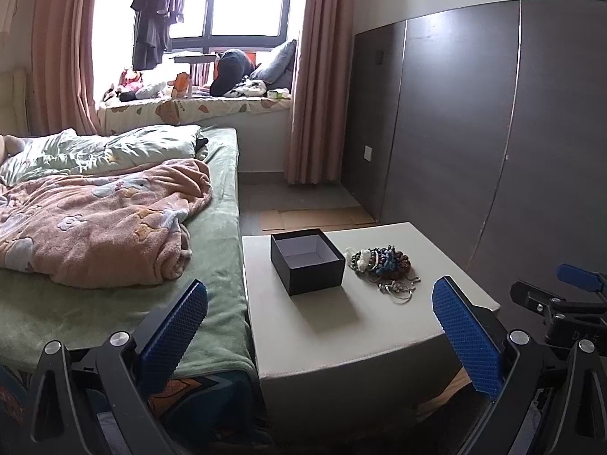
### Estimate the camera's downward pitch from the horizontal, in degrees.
Approximately 29 deg.

